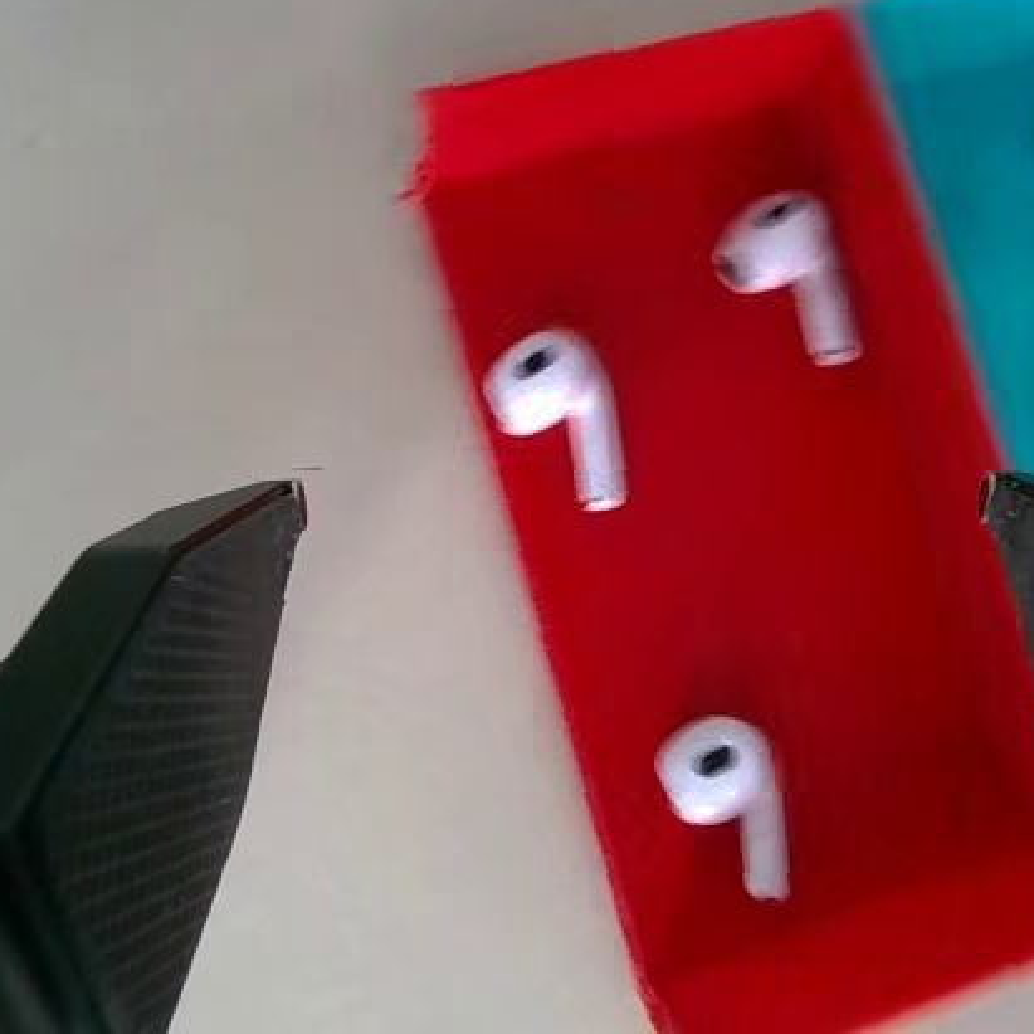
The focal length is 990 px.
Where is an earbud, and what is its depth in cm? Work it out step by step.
Position in the image: (549, 381)
Endpoints: (523, 341), (608, 510)
Apparent size = sqrt((608 - 523)^2 + (510 - 341)^2) = 189 px
Physical size ≈ 3.9 cm
Distance from the camera = focal length * physical size / apparent size = 990 * 3.9 / 189 = 20.4 cm
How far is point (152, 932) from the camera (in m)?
0.068
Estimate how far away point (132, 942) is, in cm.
6.5
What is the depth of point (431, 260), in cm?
21.7
